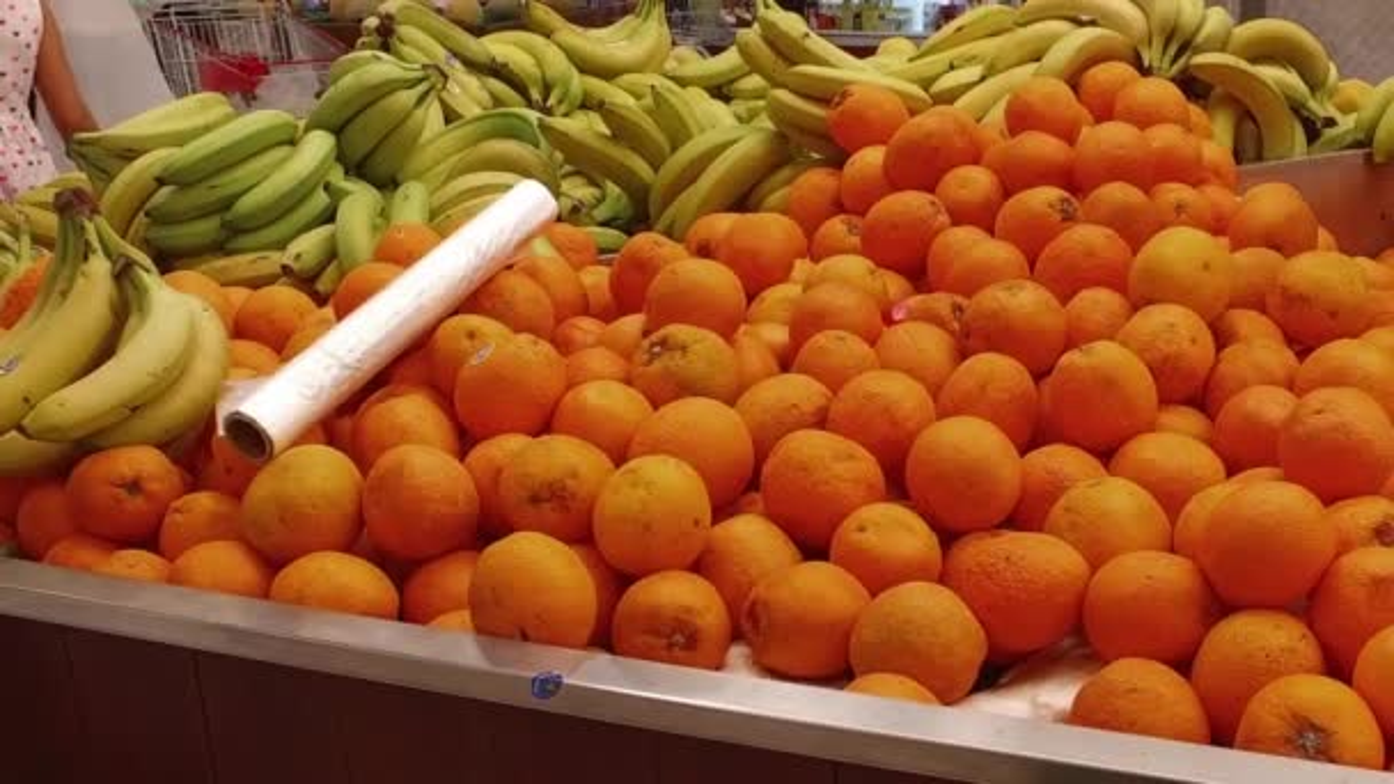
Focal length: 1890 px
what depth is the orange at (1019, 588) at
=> 99.9 centimeters
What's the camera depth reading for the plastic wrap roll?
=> 116.4 centimeters
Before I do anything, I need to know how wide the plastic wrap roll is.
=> 3.7 centimeters
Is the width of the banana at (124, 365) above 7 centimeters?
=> No
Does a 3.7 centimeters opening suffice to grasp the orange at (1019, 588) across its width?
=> No
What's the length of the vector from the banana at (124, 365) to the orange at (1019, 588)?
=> 58.1 centimeters
